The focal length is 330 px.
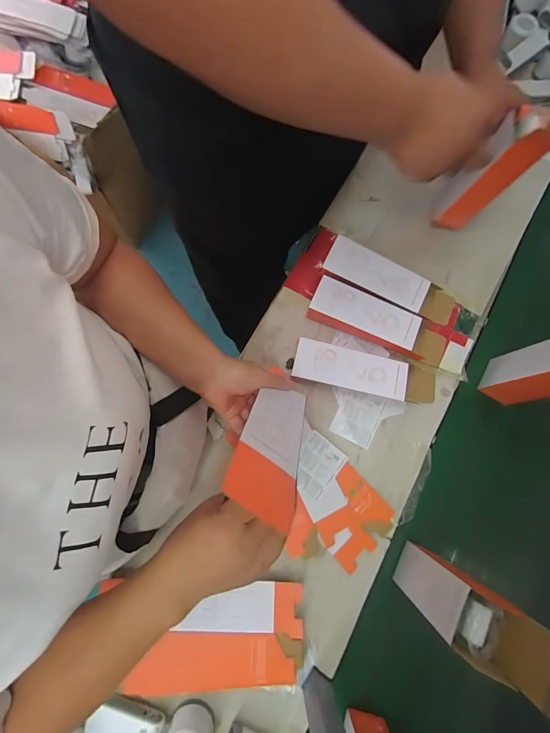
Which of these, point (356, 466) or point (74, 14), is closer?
point (356, 466)

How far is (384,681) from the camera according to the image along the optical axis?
2.277 ft

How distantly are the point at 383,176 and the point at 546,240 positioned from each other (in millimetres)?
540

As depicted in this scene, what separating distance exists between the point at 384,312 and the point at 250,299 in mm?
292

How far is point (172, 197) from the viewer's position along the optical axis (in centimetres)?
55.8

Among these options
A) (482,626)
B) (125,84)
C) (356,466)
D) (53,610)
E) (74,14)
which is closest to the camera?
(53,610)

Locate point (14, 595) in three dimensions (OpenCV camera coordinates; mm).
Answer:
(-142, 125, 181)

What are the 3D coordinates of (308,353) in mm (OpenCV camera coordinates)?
(52, -19, 514)

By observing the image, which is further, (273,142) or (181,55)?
(273,142)

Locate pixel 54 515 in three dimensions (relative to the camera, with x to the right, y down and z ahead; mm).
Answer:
(-129, 87, 195)

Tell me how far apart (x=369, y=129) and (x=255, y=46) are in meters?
0.150

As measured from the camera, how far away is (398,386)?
0.508m

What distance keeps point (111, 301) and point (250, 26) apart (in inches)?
9.71

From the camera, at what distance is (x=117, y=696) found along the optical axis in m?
0.445

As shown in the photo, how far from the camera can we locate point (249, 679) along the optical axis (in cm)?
44.3

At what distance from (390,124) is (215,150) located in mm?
259

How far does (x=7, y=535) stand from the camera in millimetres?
176

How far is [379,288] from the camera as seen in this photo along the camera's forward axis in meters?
0.543

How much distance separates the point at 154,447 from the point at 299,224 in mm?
460

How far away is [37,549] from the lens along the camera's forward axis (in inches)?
7.41

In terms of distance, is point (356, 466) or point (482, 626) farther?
point (356, 466)

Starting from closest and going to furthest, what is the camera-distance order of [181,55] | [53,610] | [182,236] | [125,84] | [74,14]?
[53,610]
[181,55]
[125,84]
[182,236]
[74,14]

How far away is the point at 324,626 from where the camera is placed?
19.08 inches
